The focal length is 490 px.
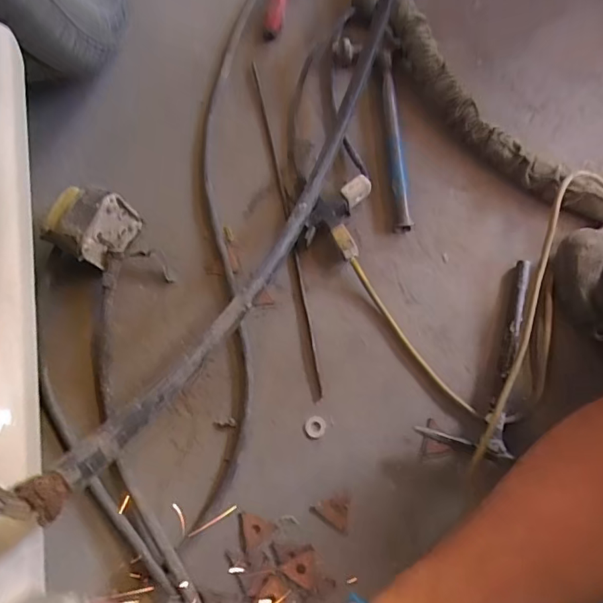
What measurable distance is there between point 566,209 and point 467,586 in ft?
1.732

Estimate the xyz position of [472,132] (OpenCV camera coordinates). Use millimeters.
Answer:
(232, -229, 660)

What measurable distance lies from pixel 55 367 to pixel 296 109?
47.2cm

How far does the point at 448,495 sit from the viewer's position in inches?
21.03

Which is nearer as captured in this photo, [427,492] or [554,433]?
[554,433]

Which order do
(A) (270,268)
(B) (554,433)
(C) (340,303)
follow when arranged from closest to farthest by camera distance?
(B) (554,433)
(A) (270,268)
(C) (340,303)

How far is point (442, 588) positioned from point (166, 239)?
50.5cm

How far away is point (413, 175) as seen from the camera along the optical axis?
2.171 ft

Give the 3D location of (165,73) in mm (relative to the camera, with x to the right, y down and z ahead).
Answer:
(-205, -346, 737)

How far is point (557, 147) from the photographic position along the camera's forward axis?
2.208 feet

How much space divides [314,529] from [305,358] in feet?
0.613

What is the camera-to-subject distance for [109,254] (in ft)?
1.938

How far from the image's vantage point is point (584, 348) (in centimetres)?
58.0

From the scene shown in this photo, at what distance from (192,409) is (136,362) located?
0.294ft

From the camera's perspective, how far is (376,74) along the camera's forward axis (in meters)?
0.684

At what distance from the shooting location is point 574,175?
0.605 metres

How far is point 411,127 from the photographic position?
0.692 metres

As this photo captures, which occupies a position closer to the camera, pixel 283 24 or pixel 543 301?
pixel 543 301

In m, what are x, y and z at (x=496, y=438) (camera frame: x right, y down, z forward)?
(0.213, 0.150, 0.531)

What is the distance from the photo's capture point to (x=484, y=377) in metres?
0.561

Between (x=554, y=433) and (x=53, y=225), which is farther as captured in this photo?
(x=53, y=225)

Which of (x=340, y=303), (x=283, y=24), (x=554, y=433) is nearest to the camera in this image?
(x=554, y=433)

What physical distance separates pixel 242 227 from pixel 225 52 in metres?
0.294
